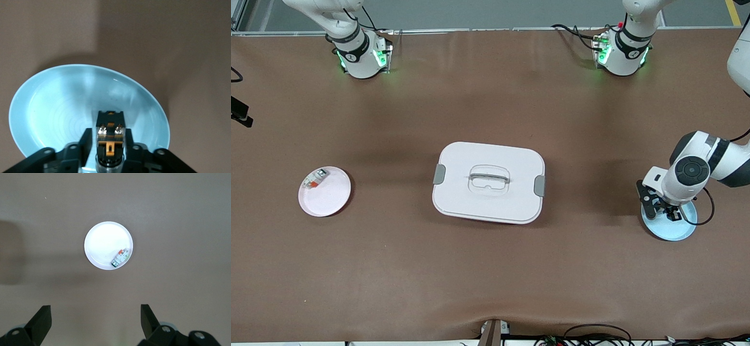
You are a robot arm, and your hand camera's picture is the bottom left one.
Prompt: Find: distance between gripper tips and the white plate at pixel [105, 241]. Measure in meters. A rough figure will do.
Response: 0.44 meters

